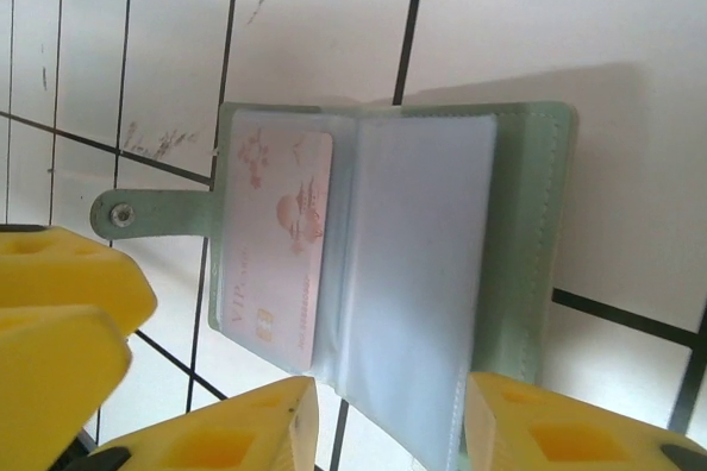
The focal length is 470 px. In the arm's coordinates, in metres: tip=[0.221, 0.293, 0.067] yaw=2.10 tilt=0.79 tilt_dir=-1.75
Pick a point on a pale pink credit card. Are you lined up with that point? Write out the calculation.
Pale pink credit card: at (279, 167)
Where the gripper would land if lowered vertically: (490, 350)
Error right in the picture ≈ -0.080 m
Error up in the picture ≈ 0.059 m
Picture right, in the arm's axes = (cos(yaw), sin(yaw)) = (cos(2.10), sin(2.10)) = (-0.505, 0.863)
Picture up, in the arm's axes = (-sin(yaw), cos(yaw)) = (-0.863, -0.505)
Move = error right * picture right + error up * picture up = -0.080 * (-0.505, 0.863) + 0.059 * (-0.863, -0.505) = (-0.011, -0.099) m
New position = tip + move = (0.221, 0.293) + (-0.011, -0.099) = (0.210, 0.194) m
Distance to move = sqrt((-0.011)^2 + (-0.099)^2) = 0.100 m
Lined up (within 0.02 m)? 0.100 >= 0.02, so no
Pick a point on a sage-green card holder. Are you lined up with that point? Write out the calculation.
Sage-green card holder: at (469, 284)
Where the gripper would land if lowered vertically: (490, 350)
Error right in the picture ≈ -0.001 m
Error up in the picture ≈ 0.019 m
Picture right, in the arm's axes = (cos(yaw), sin(yaw)) = (cos(2.10), sin(2.10)) = (-0.505, 0.863)
Picture up, in the arm's axes = (-sin(yaw), cos(yaw)) = (-0.863, -0.505)
Move = error right * picture right + error up * picture up = -0.001 * (-0.505, 0.863) + 0.019 * (-0.863, -0.505) = (-0.016, -0.010) m
New position = tip + move = (0.221, 0.293) + (-0.016, -0.010) = (0.205, 0.283) m
Distance to move = sqrt((-0.016)^2 + (-0.010)^2) = 0.019 m
Lined up (within 0.02 m)? 0.019 < 0.02, so yes
